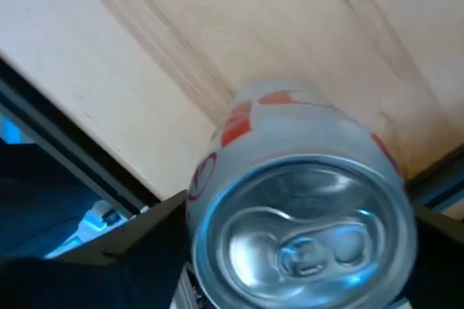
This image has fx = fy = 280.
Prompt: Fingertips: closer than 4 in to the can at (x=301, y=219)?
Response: yes

